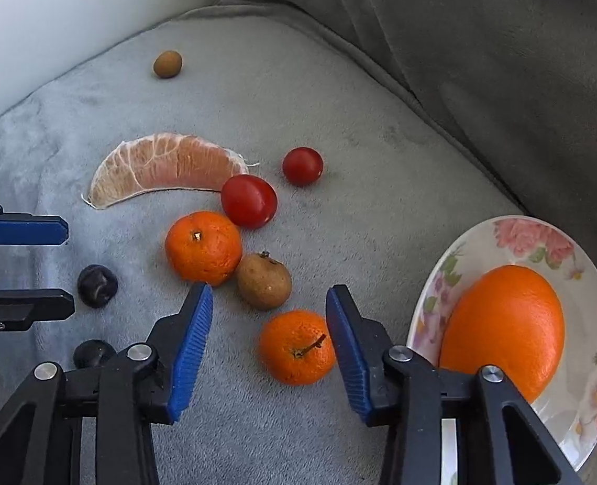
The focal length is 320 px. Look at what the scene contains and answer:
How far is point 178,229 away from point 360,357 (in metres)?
0.113

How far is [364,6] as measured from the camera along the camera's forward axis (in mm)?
219

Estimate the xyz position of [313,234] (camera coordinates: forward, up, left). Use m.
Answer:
(0.191, 0.005, -0.009)

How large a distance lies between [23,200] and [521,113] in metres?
0.369

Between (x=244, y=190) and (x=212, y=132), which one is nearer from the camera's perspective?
(x=244, y=190)

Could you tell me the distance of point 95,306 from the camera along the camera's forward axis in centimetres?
15.0

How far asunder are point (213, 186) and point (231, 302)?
0.077 meters

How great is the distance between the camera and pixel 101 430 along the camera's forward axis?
0.048 m

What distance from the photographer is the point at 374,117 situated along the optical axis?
23.6cm

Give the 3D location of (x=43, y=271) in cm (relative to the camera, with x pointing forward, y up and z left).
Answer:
(15.7, -2.3, 15.9)

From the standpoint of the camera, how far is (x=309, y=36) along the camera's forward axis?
0.285 meters

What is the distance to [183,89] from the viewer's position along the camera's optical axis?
24.1 cm

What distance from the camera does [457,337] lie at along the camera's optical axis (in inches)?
5.13

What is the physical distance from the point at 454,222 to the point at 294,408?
0.152 meters

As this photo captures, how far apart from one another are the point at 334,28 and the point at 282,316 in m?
0.279

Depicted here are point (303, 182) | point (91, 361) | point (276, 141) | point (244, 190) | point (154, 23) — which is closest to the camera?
point (91, 361)

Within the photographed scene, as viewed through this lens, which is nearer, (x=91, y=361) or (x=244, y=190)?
(x=91, y=361)

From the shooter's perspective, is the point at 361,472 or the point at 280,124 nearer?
the point at 361,472

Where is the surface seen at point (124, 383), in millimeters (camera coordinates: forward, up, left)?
(62, -34, 39)

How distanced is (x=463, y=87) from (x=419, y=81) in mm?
42

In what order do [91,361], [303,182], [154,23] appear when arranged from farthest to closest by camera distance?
1. [154,23]
2. [303,182]
3. [91,361]

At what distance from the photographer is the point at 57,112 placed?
223 mm

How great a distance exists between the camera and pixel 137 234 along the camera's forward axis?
0.598 feet
